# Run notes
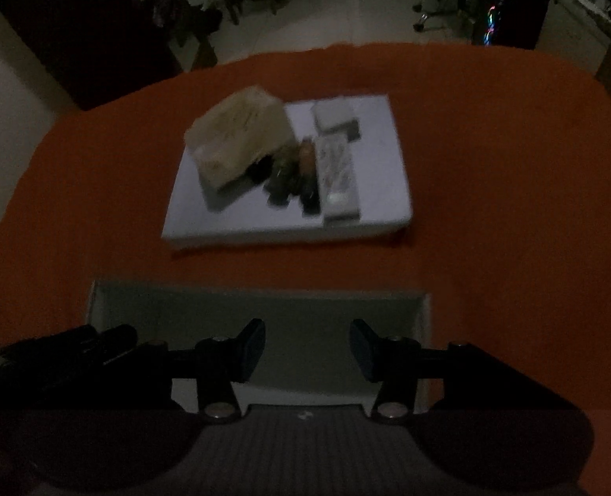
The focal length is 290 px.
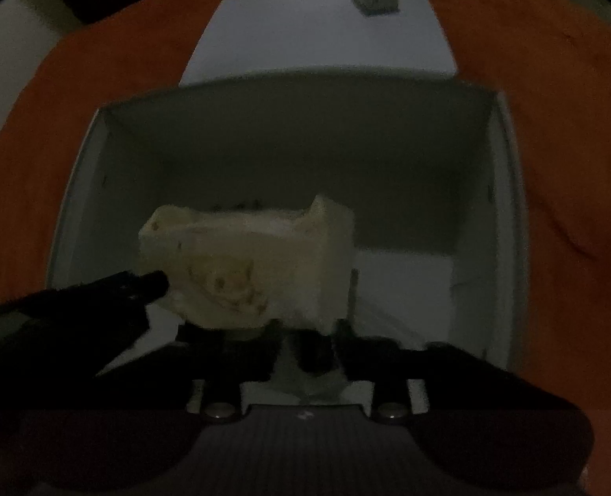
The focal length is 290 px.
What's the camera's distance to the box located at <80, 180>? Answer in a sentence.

It's 206 mm away.

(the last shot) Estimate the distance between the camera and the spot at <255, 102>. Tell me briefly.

213 mm or so.

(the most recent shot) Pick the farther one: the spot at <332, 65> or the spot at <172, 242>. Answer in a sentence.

I'd go with the spot at <332, 65>.

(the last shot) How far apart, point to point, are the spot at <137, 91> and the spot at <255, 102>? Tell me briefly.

approx 358 mm

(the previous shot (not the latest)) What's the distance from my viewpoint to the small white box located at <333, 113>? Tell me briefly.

Looks like 396 mm.

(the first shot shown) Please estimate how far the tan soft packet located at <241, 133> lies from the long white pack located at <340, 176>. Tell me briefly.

Straight line: 143 mm.

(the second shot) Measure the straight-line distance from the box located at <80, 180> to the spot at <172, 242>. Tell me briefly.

Best guess: 138 mm.

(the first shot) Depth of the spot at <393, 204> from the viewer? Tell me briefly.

348 mm.

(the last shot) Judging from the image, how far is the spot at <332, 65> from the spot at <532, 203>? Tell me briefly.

About 279 mm, straight-line.

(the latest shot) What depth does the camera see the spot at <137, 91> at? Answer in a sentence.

I'd say 402 mm.

